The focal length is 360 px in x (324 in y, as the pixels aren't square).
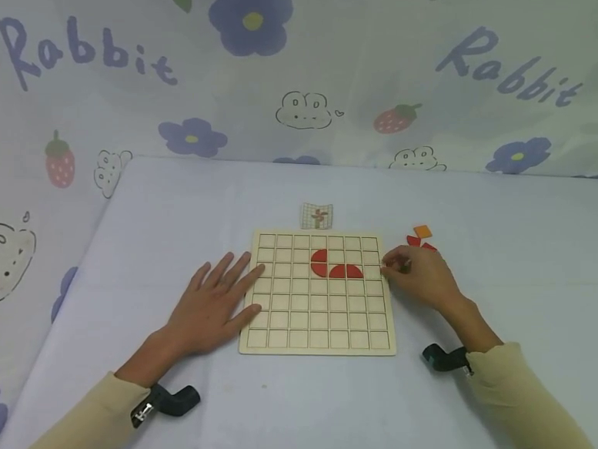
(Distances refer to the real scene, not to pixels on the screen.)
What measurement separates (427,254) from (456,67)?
0.304 m

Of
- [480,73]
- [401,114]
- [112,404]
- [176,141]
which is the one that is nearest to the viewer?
[112,404]

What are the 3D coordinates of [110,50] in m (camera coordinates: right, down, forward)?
(-0.265, -0.272, 0.504)

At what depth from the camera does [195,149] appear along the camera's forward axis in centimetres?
67.9

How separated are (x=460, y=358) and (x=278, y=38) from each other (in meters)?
0.528

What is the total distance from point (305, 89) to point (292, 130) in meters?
0.100

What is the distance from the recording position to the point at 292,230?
0.623 m

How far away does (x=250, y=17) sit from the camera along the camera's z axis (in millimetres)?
443

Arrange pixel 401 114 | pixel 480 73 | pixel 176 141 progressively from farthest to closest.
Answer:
pixel 176 141, pixel 401 114, pixel 480 73

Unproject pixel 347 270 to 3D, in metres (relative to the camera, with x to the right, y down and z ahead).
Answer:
(0.079, 0.083, 0.576)

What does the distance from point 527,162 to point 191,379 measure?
2.393ft

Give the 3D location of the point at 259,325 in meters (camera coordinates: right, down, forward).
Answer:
(-0.056, 0.160, 0.522)

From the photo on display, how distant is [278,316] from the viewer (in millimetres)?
532

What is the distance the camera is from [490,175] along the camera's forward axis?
28.33 inches

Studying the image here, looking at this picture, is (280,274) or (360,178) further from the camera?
(360,178)

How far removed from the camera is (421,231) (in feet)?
2.062

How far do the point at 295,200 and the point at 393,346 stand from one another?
0.318m

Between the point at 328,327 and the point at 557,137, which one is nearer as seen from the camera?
the point at 328,327

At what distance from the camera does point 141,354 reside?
444 millimetres

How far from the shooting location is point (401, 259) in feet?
1.881

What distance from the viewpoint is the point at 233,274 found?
562 mm

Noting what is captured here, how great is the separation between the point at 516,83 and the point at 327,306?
1.539ft

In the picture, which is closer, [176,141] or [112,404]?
[112,404]
